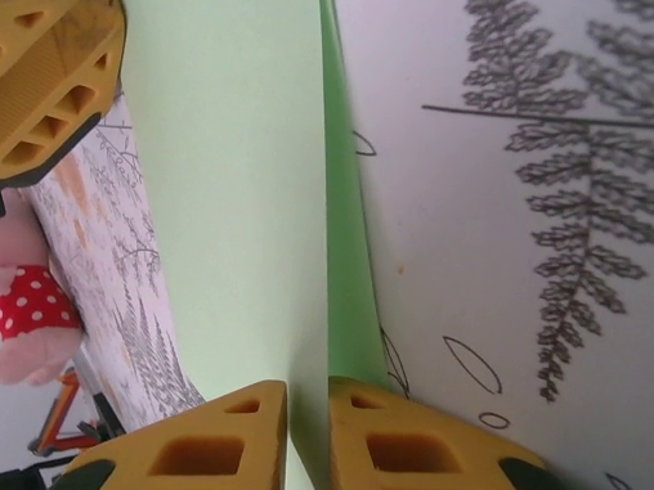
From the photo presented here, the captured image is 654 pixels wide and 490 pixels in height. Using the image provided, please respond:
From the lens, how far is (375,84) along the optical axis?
0.215ft

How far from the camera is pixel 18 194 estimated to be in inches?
18.82

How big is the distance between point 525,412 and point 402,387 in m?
0.023

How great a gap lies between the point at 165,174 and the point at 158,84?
1.02 inches

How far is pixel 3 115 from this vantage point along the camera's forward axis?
129 mm

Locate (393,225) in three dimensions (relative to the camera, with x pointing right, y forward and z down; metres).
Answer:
(0.009, 0.073, -0.003)

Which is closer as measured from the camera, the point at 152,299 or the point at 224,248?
the point at 224,248

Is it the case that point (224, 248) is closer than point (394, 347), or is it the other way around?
point (394, 347)

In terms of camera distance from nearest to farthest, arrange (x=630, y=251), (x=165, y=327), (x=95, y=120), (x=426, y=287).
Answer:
(x=630, y=251) → (x=426, y=287) → (x=95, y=120) → (x=165, y=327)

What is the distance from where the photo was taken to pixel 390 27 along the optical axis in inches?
2.37

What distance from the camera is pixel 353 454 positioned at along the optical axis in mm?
67

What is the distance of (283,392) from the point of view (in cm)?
8.6

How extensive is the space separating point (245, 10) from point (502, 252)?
2.23 inches

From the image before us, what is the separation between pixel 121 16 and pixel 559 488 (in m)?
0.131

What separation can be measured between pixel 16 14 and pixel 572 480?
5.00 inches

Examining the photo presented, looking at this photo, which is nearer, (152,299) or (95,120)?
(95,120)

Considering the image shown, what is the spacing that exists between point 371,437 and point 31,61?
4.86 inches

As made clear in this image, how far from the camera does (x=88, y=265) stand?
313 mm

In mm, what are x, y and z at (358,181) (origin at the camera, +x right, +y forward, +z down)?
(5, 75, -9)

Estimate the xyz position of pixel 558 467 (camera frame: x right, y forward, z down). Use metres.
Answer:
(0.028, 0.064, 0.027)

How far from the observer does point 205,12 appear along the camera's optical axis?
0.092 m

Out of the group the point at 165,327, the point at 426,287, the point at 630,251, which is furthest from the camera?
the point at 165,327

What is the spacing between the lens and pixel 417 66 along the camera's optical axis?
59mm
